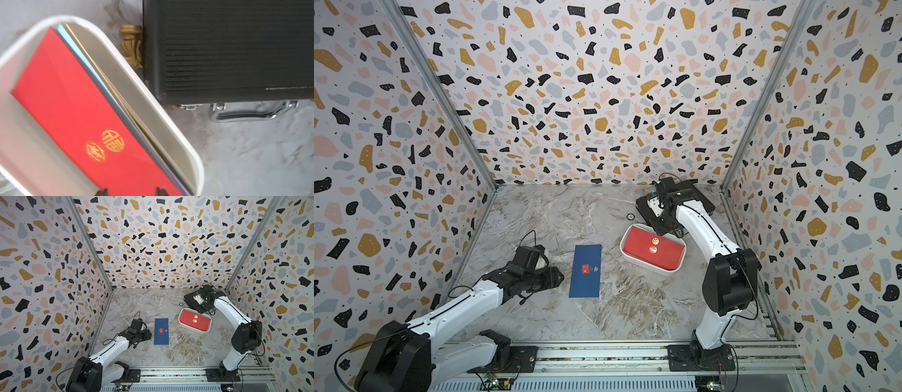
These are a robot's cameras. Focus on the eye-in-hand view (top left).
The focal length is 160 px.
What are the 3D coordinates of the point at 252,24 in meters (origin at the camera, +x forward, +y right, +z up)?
(0.189, 0.095, 0.070)

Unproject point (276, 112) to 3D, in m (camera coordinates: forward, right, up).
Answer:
(0.270, 0.172, -0.021)

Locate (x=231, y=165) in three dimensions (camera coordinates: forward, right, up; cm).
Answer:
(28.2, 11.7, -10.1)

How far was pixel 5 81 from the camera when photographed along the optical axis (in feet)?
0.507

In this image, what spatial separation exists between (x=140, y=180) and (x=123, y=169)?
0.073 feet

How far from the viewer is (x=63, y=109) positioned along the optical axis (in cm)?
16.2

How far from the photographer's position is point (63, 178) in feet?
0.648

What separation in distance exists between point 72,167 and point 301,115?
0.365 m

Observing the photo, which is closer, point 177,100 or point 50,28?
point 50,28

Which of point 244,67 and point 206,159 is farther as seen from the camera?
point 206,159

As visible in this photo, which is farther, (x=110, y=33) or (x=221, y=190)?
(x=221, y=190)

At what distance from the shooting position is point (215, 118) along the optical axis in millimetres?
248

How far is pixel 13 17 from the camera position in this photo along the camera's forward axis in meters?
0.181

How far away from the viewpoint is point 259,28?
7.53 inches

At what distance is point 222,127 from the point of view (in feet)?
0.888

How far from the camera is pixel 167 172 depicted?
170mm

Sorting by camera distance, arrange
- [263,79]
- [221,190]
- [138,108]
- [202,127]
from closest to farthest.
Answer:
[138,108]
[263,79]
[202,127]
[221,190]

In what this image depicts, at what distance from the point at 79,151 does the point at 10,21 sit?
17.3 centimetres

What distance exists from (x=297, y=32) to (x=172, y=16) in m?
0.138

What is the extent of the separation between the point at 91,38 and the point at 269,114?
0.275 meters

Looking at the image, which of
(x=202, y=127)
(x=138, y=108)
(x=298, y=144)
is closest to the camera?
(x=138, y=108)

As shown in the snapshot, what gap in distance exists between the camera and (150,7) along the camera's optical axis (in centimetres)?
16.9

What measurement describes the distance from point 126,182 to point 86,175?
6.1cm
